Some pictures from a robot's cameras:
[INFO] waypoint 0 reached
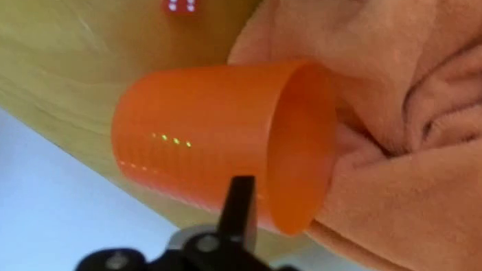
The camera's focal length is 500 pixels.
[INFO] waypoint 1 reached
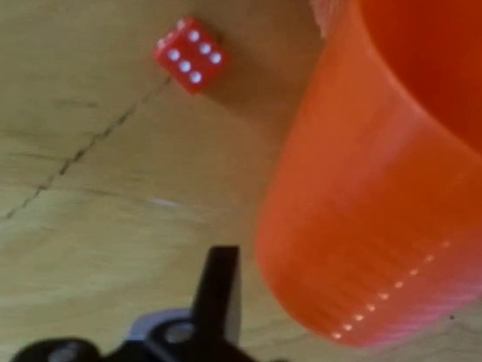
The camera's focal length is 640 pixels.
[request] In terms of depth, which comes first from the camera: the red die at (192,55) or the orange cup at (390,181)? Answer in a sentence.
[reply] The orange cup is closer.
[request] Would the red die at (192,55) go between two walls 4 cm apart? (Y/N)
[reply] Y
